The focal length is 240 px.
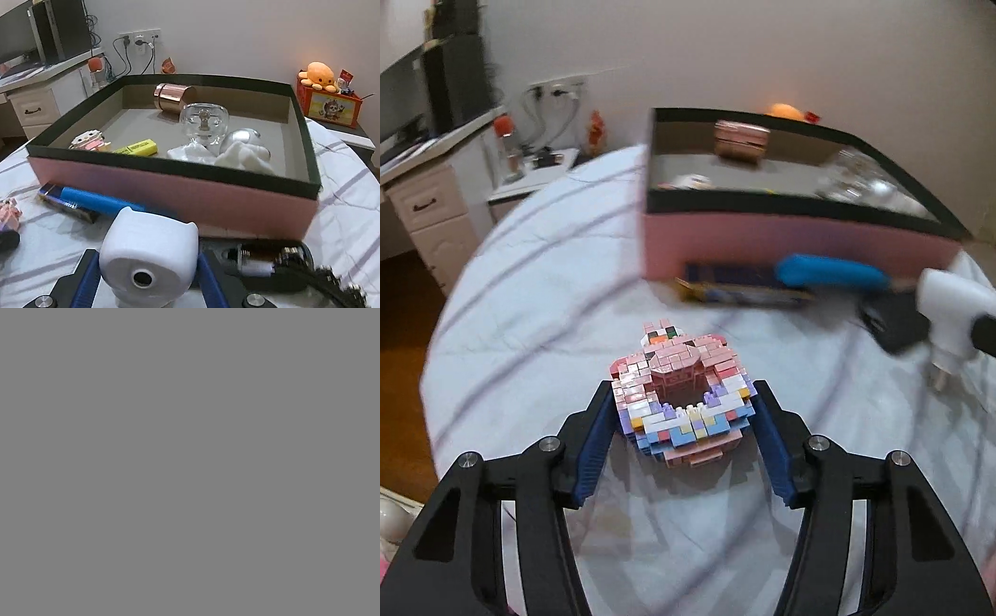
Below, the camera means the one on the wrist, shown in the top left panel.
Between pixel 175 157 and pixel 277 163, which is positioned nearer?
pixel 175 157

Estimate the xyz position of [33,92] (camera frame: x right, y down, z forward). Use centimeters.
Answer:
(-68.0, -30.8, 89.7)

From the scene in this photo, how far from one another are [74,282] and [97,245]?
0.350 feet

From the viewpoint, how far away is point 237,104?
0.351 m

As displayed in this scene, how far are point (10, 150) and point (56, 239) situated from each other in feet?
7.192

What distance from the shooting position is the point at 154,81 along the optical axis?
374mm

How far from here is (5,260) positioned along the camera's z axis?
0.491ft

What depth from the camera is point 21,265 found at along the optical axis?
0.149 metres

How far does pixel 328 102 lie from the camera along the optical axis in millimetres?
990

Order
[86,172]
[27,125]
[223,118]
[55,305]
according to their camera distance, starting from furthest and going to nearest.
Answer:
[27,125] → [223,118] → [86,172] → [55,305]

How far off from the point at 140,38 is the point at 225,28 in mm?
449

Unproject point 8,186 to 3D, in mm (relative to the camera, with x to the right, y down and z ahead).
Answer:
(-225, 32, 239)

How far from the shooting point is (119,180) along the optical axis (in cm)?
18.9

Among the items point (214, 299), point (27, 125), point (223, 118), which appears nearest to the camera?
point (214, 299)

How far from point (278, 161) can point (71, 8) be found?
1.262 m

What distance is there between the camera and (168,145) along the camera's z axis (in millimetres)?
288

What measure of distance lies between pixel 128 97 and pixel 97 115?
78mm

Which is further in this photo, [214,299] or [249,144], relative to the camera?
[249,144]

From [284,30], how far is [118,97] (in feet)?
3.492

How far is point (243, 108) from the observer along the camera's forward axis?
0.350 meters

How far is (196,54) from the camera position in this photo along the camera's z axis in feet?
4.019

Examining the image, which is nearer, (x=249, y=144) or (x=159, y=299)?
(x=159, y=299)

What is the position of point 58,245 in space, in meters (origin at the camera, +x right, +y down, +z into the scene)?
(-0.110, 0.075, 0.170)
